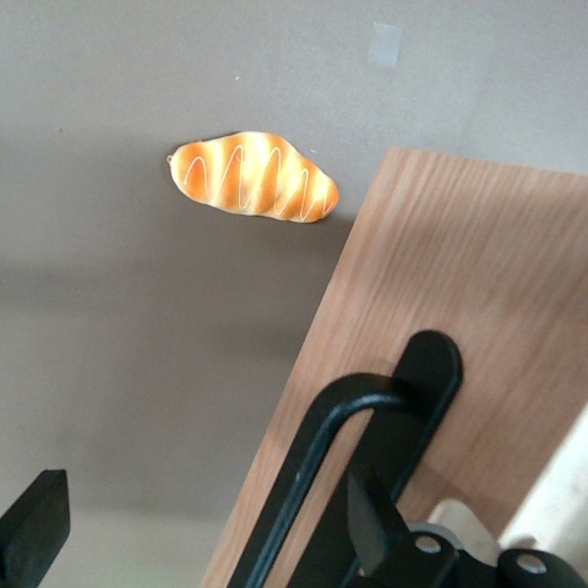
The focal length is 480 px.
**How far do I need to slide sideways to line up with the black bar handle at pixel 359,453? (in cm) Round it.**
6 right

**Along the approach axis only, how far from the fingertips to the black bar handle at pixel 359,453? (in cm) Round it.**
1

